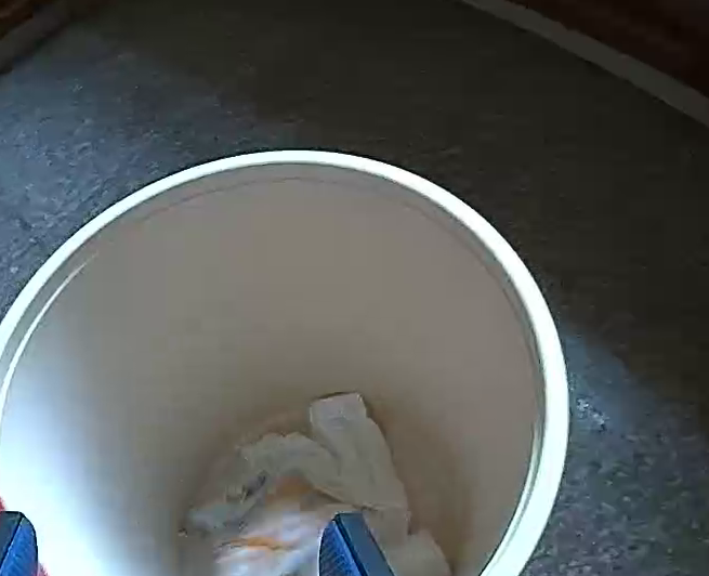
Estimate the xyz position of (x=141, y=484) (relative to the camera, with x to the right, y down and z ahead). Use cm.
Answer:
(-14.1, 13.3, 42.1)

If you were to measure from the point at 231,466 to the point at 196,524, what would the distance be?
0.172 feet

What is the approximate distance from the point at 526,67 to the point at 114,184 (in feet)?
2.345

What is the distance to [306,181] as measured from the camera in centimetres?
35.3

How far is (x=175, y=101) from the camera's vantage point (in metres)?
1.138

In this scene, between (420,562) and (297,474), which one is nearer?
(420,562)

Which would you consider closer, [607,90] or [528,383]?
[528,383]

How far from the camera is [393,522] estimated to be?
1.506ft

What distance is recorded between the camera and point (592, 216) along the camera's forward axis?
883mm

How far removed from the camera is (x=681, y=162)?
36.17 inches

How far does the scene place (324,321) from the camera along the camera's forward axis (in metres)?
0.438

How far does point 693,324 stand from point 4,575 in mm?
845

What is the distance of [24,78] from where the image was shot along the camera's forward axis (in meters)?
1.273

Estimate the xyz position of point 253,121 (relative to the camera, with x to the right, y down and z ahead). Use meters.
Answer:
(-0.156, -0.275, 1.075)

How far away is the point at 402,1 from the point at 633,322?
2.471 feet

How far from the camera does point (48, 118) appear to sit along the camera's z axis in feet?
3.851

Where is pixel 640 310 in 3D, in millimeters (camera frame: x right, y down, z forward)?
(365, 18, 793)

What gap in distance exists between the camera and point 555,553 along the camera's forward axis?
639mm

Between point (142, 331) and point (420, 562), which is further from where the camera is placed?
point (420, 562)

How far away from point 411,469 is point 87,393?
24.4cm

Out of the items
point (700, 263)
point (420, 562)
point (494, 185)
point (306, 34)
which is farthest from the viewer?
point (306, 34)

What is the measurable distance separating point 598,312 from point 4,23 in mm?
1292

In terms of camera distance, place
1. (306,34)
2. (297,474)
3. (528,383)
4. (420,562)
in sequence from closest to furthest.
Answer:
(528,383), (420,562), (297,474), (306,34)
